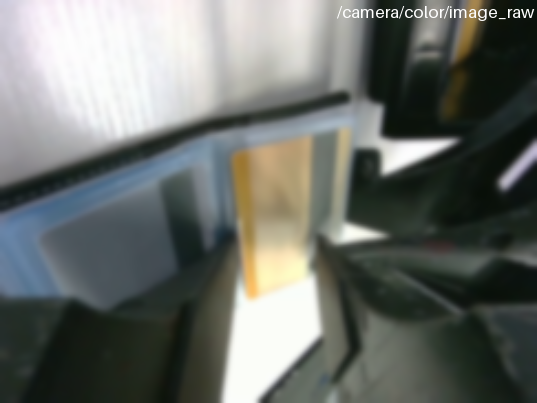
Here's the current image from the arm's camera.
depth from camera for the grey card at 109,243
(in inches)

approx. 3.9 inches

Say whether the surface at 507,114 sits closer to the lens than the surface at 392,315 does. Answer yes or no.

no

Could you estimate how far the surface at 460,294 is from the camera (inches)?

approx. 5.7 inches

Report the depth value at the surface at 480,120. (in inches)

approx. 7.2 inches

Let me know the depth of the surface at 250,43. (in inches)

approx. 4.8 inches

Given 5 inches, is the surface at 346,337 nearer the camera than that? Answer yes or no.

yes

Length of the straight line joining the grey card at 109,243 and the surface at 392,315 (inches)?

approx. 3.2 inches

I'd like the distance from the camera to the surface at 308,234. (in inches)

approx. 6.6 inches

